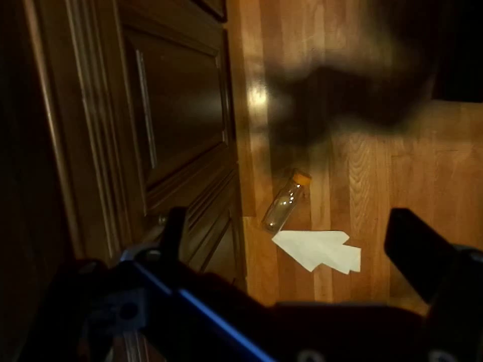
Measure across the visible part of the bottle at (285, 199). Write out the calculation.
True size ≈ 19.2 cm
Endpoints: (267, 229), (303, 173)
Size in pixels = sqrt((303 - 267)^2 + (229 - 173)^2) = 67 px
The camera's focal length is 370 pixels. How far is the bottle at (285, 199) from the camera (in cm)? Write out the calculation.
Depth = focal length * true size / size in pixels = 370 * 19.2 / 67 = 106.0 cm
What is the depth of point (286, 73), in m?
0.97
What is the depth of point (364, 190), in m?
0.99
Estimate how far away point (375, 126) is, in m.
0.95
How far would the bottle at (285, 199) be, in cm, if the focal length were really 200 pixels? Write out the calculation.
Depth = focal length * true size / size in pixels = 200 * 19.2 / 67 = 57.3 cm
